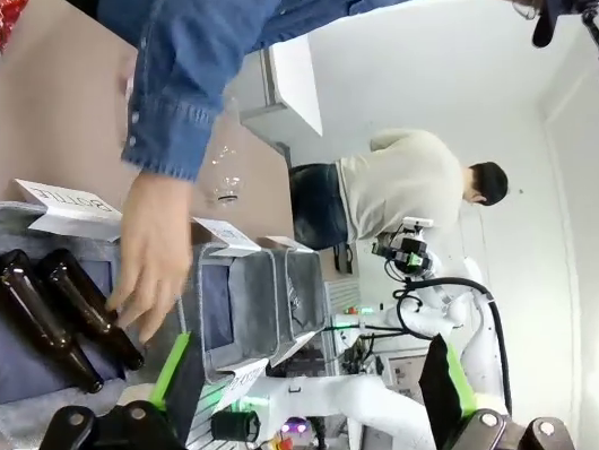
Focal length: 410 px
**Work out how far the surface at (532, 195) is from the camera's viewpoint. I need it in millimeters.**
I'd say 3348 millimeters.

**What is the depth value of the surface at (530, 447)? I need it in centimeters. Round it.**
It's about 8 centimeters away.

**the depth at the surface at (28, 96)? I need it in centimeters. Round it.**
42 centimeters.

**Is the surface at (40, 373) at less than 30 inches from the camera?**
yes

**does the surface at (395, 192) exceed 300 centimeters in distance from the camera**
no

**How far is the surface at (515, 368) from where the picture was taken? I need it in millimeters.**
The depth is 3235 millimeters.

